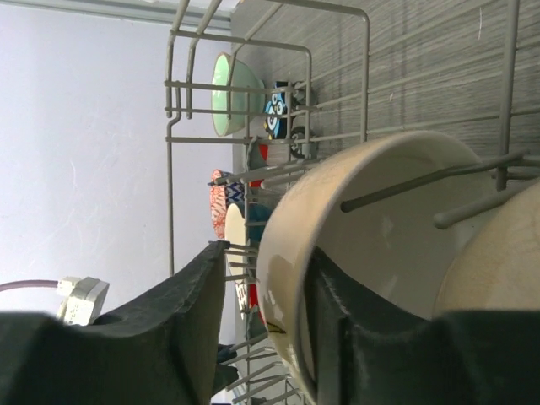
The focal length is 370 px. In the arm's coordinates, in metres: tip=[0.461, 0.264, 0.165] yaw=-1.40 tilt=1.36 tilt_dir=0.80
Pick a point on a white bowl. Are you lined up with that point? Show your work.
White bowl: pixel (383, 242)
Spot straight below the gripper: (437, 245)
Error right in the picture ~ -0.016 m
Error up in the picture ~ 0.001 m
Picture right, in the arm's axes = (cos(yaw), sin(yaw)) = (cos(-1.40), sin(-1.40)) = (0.170, -0.985)
Picture up, in the arm's axes = (-sin(yaw), cos(yaw)) = (0.985, 0.170)
Move = error right * picture right + error up * picture up = -0.016 * (0.170, -0.985) + 0.001 * (0.985, 0.170) = (-0.002, 0.016) m
New position = tip + move = (0.461, 0.264) + (-0.002, 0.016) = (0.459, 0.280) m
Length of the move = sqrt((-0.002)**2 + 0.016**2) = 0.016 m
Lined up (within 0.02 m)? 0.016 < 0.02, so yes
